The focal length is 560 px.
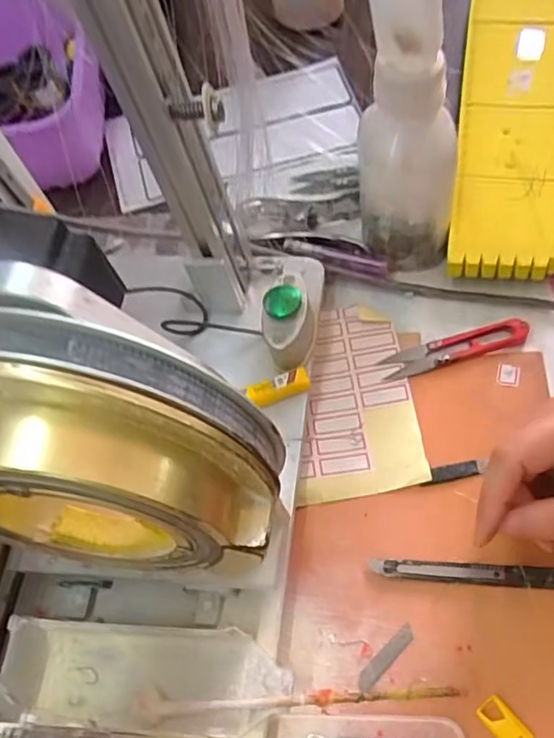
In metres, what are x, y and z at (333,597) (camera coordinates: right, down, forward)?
(0.032, 0.132, 0.301)

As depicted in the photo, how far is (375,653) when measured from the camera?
276mm

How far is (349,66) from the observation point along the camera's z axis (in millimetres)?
557

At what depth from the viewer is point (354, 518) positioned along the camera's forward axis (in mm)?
327

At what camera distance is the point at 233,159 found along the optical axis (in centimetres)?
50.9

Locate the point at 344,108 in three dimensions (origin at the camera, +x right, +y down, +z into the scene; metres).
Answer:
(0.068, -0.203, 0.545)

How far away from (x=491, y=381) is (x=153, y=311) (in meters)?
0.229

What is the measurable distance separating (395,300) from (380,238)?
0.135 ft

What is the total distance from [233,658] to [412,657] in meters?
0.096

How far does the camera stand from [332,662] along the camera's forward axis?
280 mm

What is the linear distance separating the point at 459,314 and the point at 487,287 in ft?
0.084

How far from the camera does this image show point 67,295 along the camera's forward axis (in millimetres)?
178

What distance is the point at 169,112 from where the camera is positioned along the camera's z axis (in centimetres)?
32.6

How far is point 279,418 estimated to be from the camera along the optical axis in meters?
0.353

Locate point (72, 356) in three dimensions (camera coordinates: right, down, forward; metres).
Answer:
(-0.051, 0.001, 0.168)

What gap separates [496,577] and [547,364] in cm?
15.2

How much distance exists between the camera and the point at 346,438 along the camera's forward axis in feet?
1.177

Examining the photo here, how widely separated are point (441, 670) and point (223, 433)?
194mm
